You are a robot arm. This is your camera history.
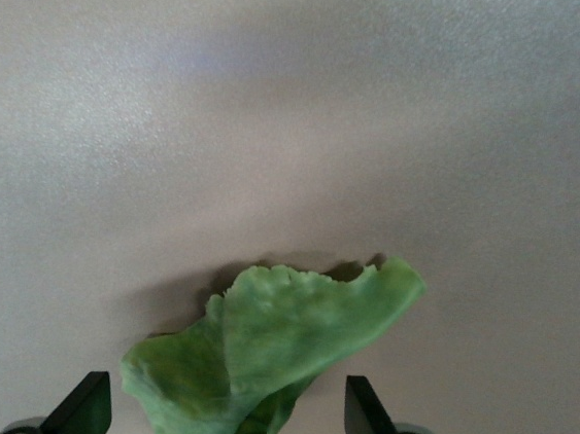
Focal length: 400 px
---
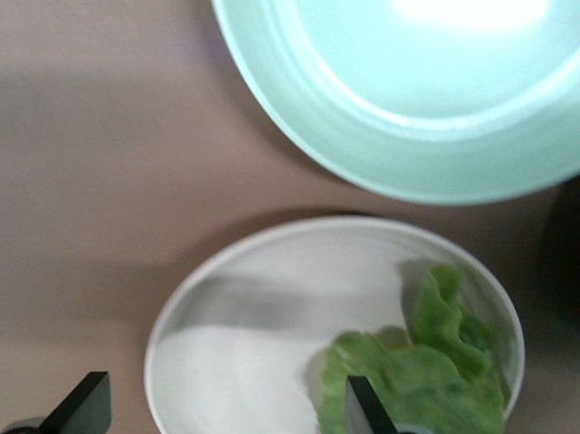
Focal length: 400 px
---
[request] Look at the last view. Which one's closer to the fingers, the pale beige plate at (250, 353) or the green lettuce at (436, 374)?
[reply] the pale beige plate
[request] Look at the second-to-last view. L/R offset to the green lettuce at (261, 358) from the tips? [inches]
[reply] 0.5 in to the right
